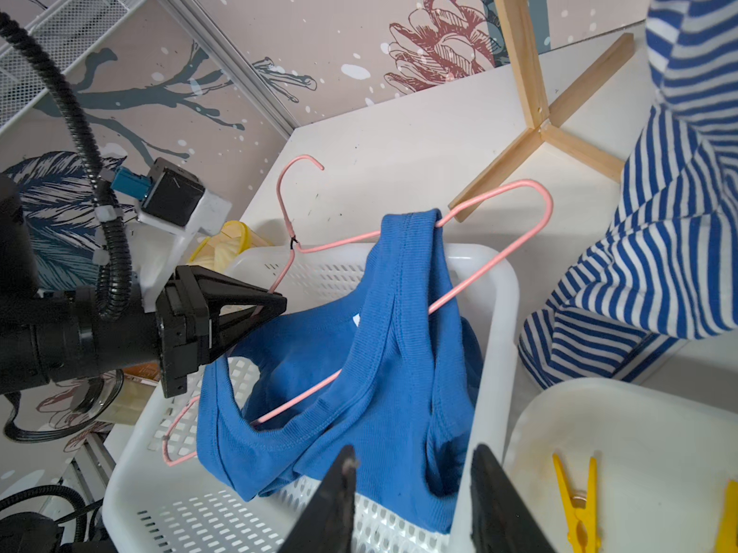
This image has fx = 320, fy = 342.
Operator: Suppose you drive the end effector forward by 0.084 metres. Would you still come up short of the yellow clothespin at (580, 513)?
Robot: No
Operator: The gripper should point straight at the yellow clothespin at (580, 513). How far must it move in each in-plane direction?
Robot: 0.106 metres right and 0.124 metres down
